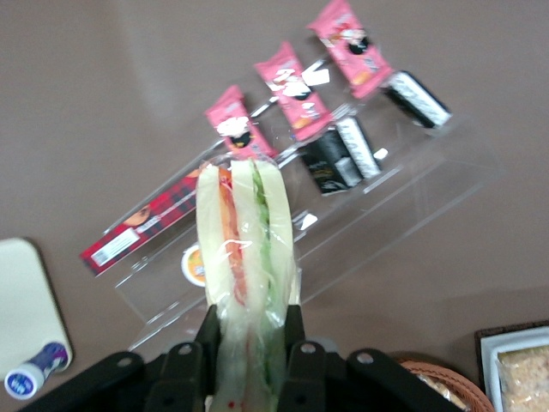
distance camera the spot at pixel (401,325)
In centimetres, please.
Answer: 57.6 cm
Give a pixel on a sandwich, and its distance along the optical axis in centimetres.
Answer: (244,249), 15.8 cm
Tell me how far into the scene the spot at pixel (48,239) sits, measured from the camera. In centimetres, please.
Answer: 58.7 cm
